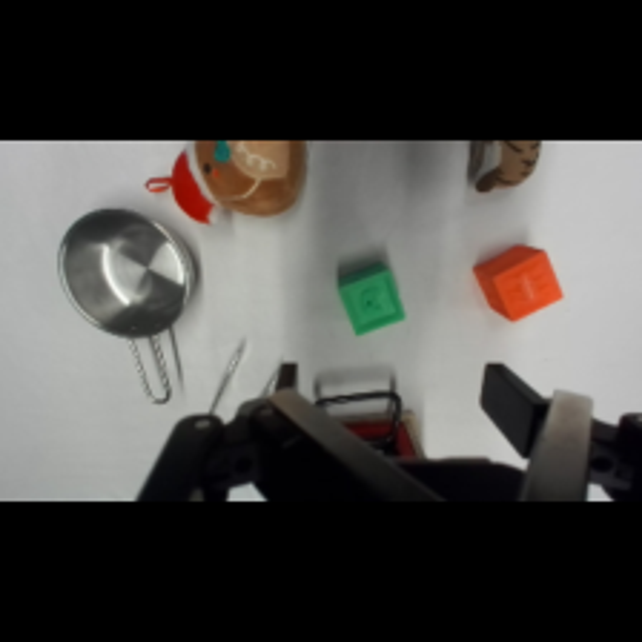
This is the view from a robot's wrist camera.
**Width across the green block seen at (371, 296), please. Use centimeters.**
Somewhere near 5.3 cm.

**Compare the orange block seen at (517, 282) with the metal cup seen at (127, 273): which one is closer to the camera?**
the orange block

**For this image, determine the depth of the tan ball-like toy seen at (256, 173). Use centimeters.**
29.2 cm or so.

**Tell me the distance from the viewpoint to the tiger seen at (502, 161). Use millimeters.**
307 mm or so.

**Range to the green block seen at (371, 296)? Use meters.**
It's about 0.355 m away.

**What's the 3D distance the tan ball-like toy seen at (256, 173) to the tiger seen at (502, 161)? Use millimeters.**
Straight line: 216 mm.

